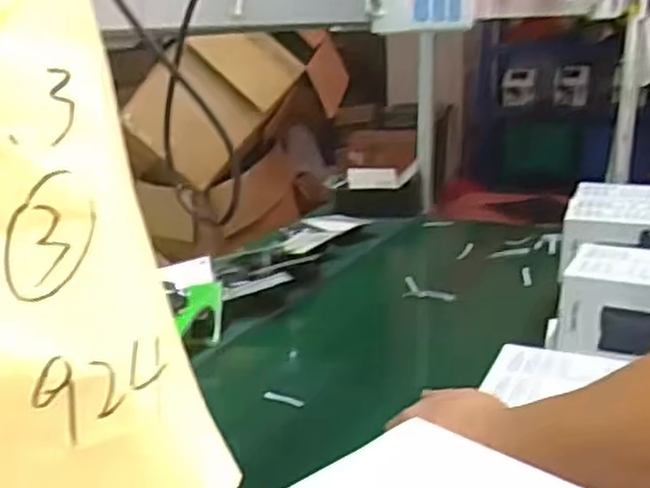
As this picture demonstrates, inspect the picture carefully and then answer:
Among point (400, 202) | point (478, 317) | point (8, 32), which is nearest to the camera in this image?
point (8, 32)

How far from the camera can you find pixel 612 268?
100.6 cm

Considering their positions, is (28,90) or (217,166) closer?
(28,90)

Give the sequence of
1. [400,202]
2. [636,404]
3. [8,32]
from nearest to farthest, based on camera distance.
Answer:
1. [8,32]
2. [636,404]
3. [400,202]

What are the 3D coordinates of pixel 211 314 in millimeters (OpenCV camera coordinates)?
(-224, 138, 1419)

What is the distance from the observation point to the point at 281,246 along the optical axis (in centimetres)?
188.2

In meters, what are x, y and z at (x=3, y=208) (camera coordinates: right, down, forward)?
(-0.107, -0.012, 0.239)

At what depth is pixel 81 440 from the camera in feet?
0.834

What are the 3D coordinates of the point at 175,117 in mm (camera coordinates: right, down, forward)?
(-489, -413, 2396)

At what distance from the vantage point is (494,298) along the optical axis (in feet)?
6.119

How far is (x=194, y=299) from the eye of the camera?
1396 millimetres

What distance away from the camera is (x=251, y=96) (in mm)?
2479

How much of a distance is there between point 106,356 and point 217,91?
225.7 centimetres

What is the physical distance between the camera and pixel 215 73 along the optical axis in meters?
2.406

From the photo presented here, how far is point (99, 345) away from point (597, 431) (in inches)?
12.27

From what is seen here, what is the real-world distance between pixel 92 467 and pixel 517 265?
64.97 inches

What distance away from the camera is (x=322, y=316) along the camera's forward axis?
5.449ft

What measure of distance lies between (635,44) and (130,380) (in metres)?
1.999

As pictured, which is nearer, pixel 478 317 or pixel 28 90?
pixel 28 90

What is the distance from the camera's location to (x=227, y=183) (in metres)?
2.572

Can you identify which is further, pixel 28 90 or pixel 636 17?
pixel 636 17

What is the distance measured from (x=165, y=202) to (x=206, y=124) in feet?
0.975
